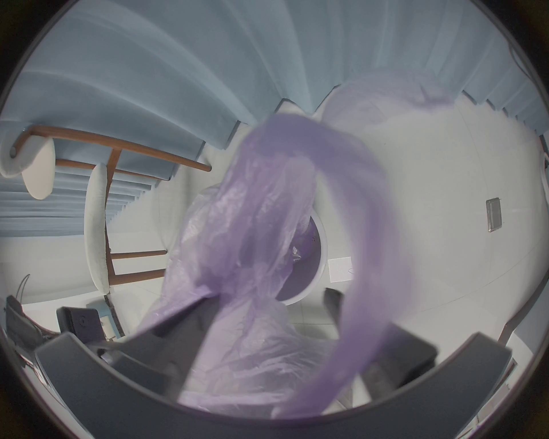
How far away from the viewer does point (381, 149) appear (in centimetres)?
36.5

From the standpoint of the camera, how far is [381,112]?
35.1 centimetres

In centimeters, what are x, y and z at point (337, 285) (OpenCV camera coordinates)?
(20.3, 21.1, 42.6)

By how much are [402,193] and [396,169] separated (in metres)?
0.07

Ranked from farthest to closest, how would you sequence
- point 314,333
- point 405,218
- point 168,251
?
point 168,251 → point 314,333 → point 405,218

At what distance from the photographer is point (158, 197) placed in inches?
29.74

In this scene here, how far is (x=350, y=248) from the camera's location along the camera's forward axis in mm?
410

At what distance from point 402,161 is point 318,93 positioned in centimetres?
32.5

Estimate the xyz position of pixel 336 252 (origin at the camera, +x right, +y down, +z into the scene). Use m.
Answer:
(0.193, 0.100, 0.427)

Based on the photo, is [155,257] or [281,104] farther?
[155,257]

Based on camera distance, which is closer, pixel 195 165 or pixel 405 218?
pixel 405 218

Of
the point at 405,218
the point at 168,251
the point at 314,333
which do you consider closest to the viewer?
the point at 405,218

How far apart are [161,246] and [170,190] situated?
0.34 meters

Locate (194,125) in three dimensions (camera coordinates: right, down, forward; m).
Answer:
(-0.242, -0.287, 0.370)

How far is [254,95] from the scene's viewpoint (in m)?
0.34

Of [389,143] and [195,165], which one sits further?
[195,165]

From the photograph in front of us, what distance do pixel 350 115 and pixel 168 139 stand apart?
0.66 meters

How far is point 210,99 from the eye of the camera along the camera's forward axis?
37.0 cm

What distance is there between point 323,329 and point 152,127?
0.93 metres

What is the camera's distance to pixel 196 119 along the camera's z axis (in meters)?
0.37

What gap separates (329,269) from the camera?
1.427 feet

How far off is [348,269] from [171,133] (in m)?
0.78

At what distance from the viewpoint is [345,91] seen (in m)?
0.39
